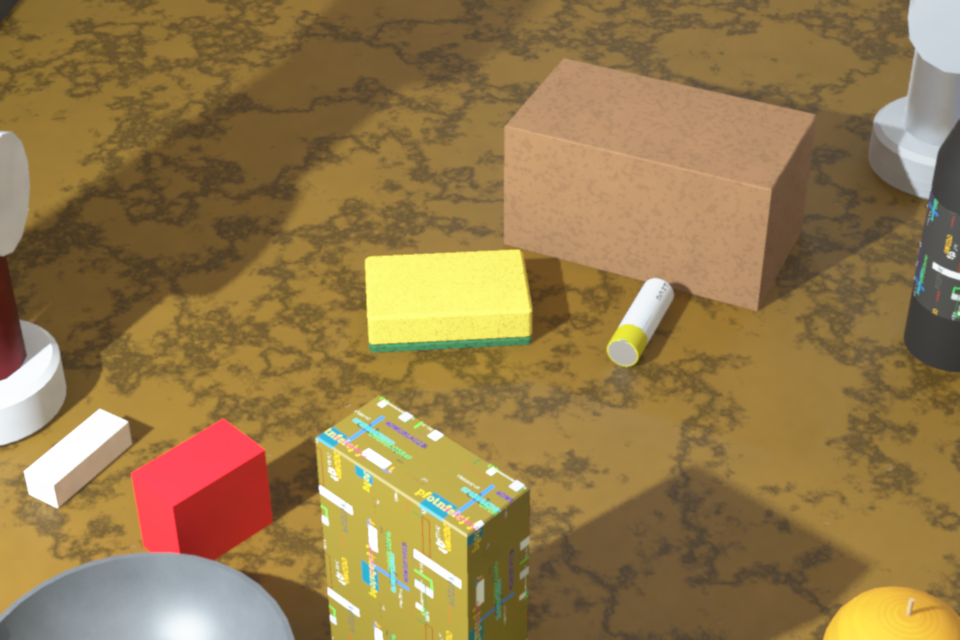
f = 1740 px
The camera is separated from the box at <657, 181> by 111.7 centimeters.
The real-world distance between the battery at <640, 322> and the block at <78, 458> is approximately 35.6 centimeters.
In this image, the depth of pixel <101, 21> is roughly 146.1 centimeters.
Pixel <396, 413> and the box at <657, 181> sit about 36.5 centimeters from each other.
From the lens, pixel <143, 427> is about 105.4 centimeters away.
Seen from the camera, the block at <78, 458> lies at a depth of 100.4 centimeters.
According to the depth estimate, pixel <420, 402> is 107.2 centimeters from the camera.
